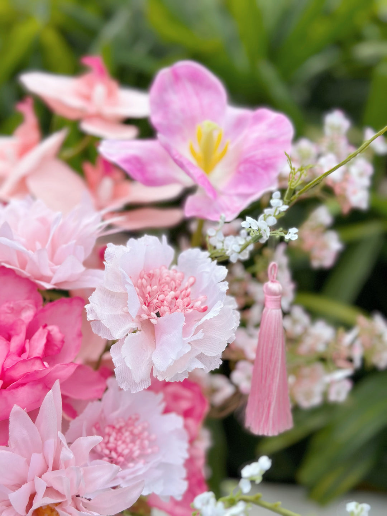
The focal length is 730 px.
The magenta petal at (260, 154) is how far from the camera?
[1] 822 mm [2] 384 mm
2
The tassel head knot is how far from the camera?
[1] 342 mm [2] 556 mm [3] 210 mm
1
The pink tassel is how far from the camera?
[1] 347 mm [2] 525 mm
1
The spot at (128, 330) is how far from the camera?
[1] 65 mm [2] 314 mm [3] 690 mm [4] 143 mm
2
